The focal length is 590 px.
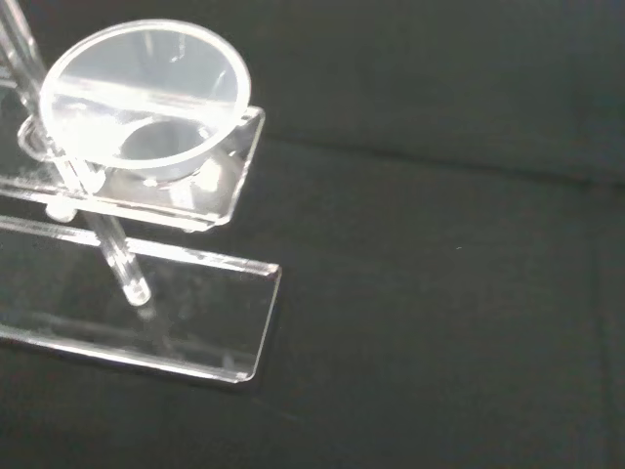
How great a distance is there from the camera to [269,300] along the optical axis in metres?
0.458

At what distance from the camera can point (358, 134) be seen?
0.561 meters

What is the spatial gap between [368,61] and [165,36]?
358 millimetres

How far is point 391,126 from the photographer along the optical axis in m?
0.567

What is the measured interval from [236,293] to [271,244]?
0.173ft

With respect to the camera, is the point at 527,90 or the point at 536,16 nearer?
the point at 527,90

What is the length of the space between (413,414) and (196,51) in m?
0.275

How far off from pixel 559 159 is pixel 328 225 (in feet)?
0.735

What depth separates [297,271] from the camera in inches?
18.67

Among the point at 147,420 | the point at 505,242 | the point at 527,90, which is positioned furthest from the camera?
the point at 527,90

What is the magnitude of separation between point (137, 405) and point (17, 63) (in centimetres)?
24.3

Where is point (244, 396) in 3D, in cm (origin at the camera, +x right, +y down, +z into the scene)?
(-4.9, 11.2, 41.7)

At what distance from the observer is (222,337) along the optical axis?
1.443 feet

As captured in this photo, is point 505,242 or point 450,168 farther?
point 450,168

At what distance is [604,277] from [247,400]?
0.968 ft

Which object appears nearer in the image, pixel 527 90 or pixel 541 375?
pixel 541 375

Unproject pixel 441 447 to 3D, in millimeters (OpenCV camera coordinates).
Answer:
(84, 141, 401)

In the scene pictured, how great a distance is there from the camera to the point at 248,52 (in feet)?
2.041

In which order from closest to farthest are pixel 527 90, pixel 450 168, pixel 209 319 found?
pixel 209 319 < pixel 450 168 < pixel 527 90

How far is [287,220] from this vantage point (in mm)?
502

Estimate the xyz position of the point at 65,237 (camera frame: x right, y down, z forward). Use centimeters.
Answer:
(-20.2, 0.2, 48.6)

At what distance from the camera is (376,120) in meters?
0.571

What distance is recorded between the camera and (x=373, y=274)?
47.5 centimetres
